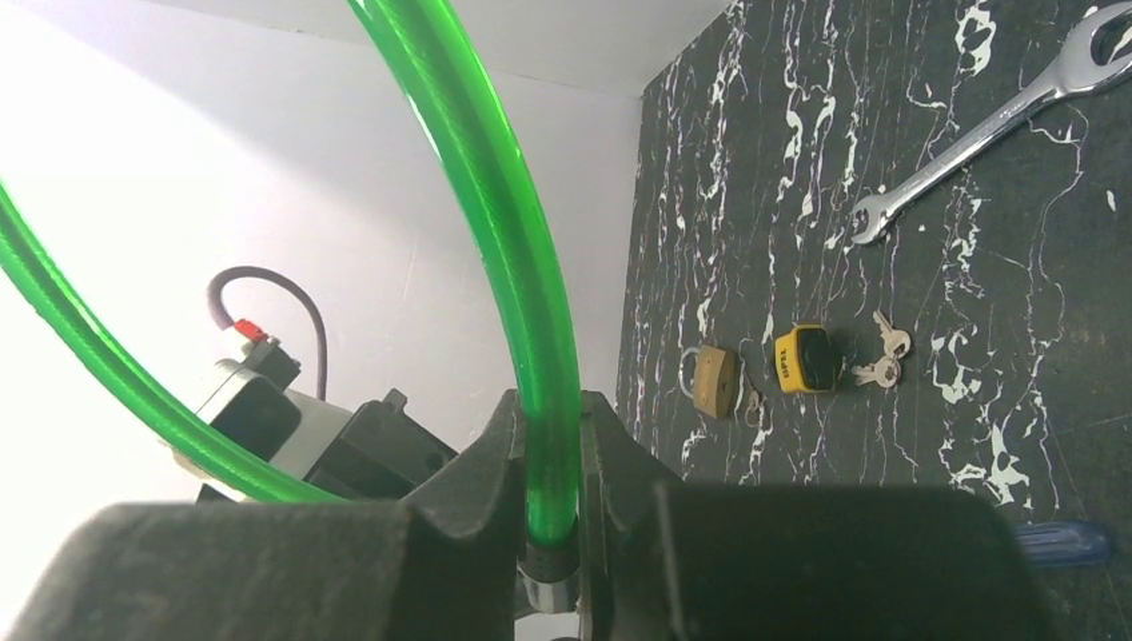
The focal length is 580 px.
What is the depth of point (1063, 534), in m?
0.254
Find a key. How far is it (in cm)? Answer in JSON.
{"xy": [897, 339], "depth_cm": 36.8}
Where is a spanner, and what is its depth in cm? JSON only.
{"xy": [1075, 76], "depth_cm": 27.4}
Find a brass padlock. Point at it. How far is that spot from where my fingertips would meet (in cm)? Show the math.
Where the fingertips would meet: pixel (536, 395), depth ≈ 14.9 cm
Brass padlock: pixel (713, 393), depth ≈ 56.0 cm
Ahead = object depth - fingertip depth = 56.0 - 14.9 = 41.1 cm
Right of the fingertips ≈ 14.9 cm
Down from the fingertips ≈ 4.7 cm
Total distance = sqrt(ahead^2 + right^2 + down^2) = sqrt(41.1^2 + 14.9^2 + 4.7^2) = 44.0 cm
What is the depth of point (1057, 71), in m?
0.283
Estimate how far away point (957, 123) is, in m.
0.341
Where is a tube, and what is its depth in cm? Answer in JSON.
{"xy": [406, 39], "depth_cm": 9.0}
